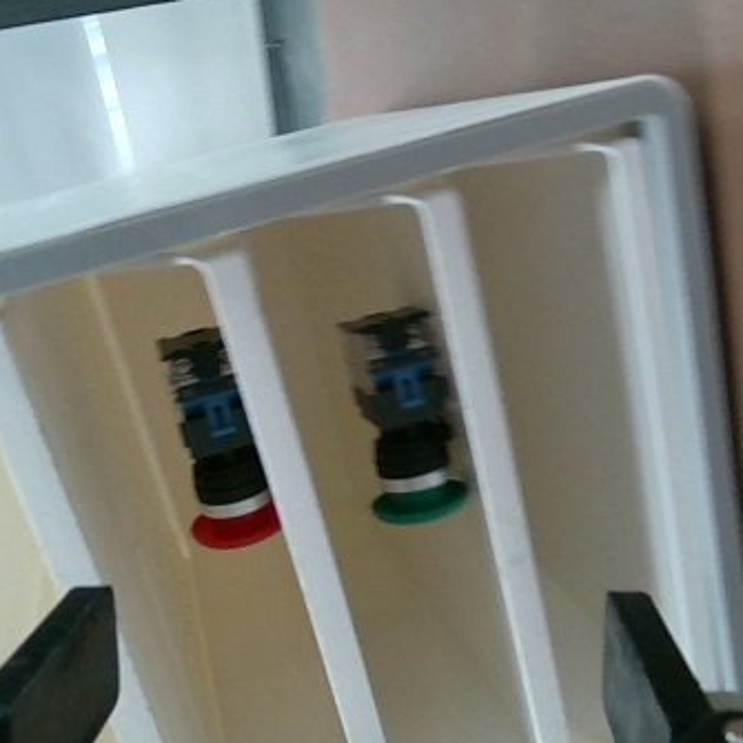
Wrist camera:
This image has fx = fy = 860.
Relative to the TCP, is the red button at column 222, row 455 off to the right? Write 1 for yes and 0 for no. 0
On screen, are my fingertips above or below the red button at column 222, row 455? below
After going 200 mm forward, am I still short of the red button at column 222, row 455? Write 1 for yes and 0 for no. 0
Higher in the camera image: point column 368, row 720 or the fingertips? the fingertips
